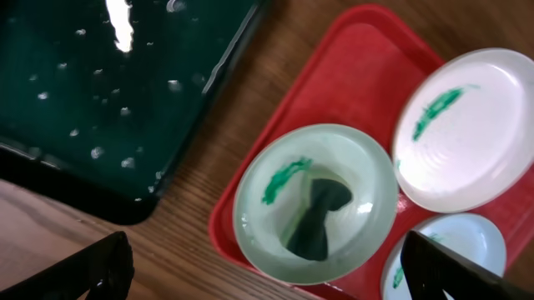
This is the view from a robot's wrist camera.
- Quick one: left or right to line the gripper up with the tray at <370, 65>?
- Right.
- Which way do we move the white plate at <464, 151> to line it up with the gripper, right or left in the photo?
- Left.
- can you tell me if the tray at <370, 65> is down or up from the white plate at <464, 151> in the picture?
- Up.
